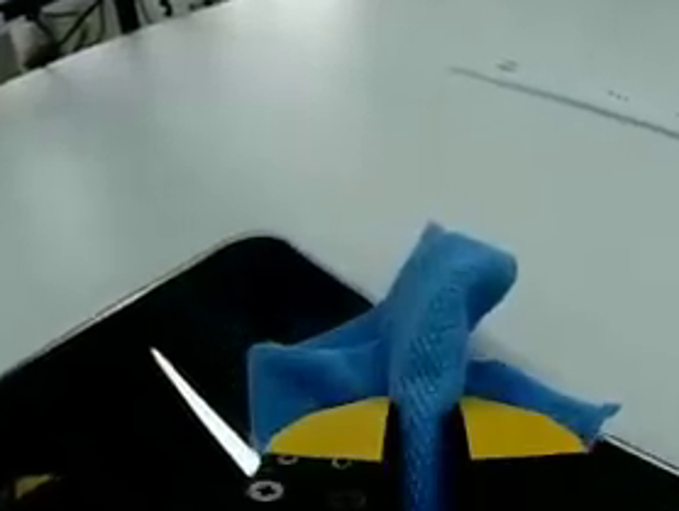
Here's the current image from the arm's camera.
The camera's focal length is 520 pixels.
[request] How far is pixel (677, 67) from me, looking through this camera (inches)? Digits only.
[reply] 12.4
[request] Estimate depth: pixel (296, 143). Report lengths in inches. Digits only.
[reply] 11.1
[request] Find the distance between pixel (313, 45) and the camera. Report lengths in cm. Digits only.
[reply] 43.5
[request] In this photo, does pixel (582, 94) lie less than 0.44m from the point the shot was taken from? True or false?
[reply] true
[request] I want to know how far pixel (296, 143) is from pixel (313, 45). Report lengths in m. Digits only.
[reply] 0.198
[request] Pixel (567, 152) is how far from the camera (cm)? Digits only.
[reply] 24.0
